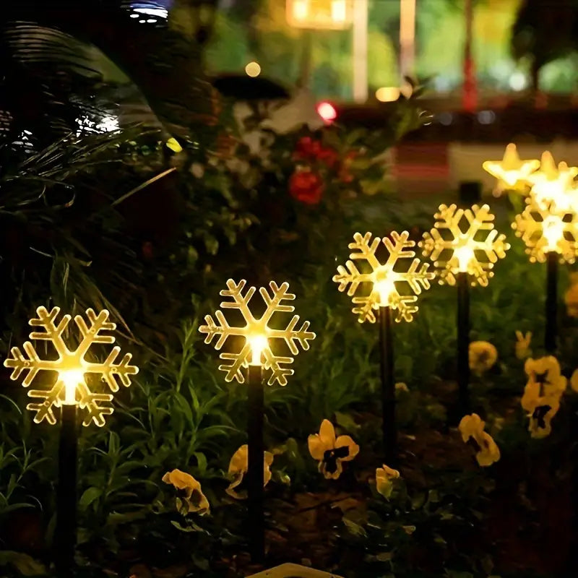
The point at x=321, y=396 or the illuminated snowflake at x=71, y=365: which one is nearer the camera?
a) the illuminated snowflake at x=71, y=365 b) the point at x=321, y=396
a)
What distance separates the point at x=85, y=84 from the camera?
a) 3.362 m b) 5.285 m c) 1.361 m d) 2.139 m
c)
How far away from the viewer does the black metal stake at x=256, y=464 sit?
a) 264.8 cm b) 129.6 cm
b)
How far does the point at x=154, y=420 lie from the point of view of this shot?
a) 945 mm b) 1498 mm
b)
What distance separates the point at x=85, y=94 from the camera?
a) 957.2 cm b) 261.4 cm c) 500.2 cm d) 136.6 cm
d)
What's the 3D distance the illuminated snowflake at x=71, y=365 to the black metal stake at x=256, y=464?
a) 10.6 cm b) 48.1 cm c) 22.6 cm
c)
